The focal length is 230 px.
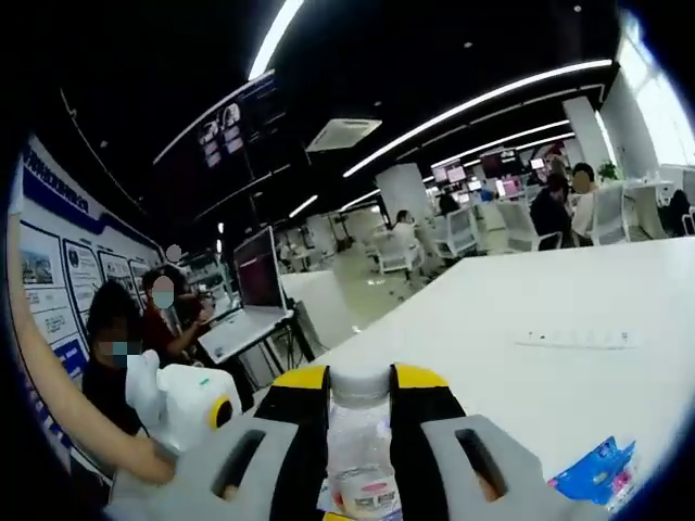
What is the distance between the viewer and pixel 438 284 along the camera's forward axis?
865 millimetres

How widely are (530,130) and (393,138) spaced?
371.8 centimetres

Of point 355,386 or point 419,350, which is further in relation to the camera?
point 419,350

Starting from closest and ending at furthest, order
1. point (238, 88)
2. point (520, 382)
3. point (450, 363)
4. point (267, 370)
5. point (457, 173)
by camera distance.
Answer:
point (520, 382), point (450, 363), point (238, 88), point (267, 370), point (457, 173)

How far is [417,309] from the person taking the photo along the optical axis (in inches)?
28.12

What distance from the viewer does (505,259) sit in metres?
0.820

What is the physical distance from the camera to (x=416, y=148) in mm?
5034

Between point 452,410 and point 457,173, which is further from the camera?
point 457,173

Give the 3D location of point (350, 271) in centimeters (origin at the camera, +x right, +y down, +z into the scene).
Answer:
(-16.9, 16.8, 531.0)

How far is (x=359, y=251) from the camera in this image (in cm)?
527.2

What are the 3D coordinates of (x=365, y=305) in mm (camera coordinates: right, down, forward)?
(114, 593, 3282)

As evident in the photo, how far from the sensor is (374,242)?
3135mm

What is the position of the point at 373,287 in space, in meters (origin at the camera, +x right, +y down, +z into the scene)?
(0.272, 0.394, 4.001)

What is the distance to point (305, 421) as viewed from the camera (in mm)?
63

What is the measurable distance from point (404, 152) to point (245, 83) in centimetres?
537.2

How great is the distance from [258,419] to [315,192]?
215.41 inches

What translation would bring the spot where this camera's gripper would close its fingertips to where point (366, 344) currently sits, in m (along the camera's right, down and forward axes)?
(0.014, 0.168, 0.484)

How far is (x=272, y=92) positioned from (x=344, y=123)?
2.645m

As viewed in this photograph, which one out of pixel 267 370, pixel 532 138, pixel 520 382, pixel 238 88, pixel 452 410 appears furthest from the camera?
pixel 532 138

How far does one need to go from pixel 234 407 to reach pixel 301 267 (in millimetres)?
5378

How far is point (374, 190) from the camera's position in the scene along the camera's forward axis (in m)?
5.306

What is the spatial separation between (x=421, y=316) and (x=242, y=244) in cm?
65.5

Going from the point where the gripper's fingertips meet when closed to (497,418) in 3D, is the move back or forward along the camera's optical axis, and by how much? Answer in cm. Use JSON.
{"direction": "forward", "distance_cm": 10.1}

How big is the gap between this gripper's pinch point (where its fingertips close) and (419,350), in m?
0.419

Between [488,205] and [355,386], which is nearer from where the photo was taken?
[355,386]

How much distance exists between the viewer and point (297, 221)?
5.226 m

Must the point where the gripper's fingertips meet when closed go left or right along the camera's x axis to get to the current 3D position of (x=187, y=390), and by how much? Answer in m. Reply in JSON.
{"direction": "left", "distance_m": 0.111}
